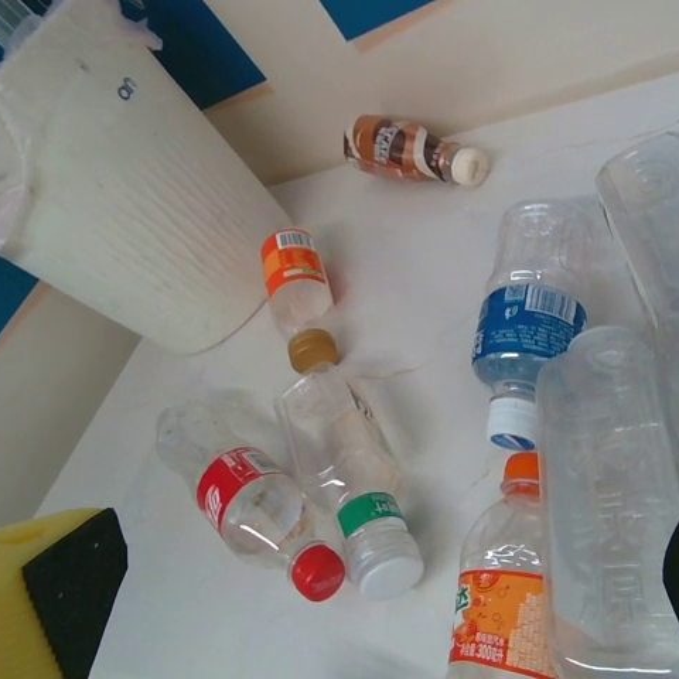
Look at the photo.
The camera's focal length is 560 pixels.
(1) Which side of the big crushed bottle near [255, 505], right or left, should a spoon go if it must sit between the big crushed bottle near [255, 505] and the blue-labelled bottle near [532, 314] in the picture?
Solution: Right
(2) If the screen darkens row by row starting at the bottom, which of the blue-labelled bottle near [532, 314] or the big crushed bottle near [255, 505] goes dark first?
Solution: The big crushed bottle
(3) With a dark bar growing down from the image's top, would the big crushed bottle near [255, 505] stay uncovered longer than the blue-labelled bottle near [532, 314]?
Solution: Yes
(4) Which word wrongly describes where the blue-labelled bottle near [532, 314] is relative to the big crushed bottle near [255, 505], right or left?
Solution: Left
